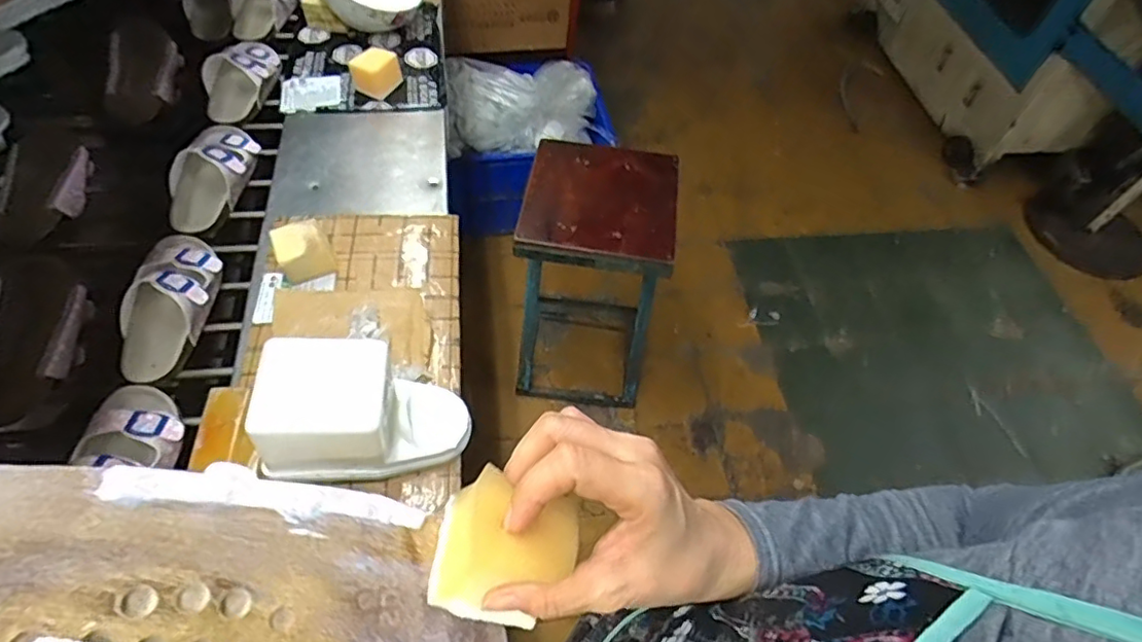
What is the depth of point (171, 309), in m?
0.686
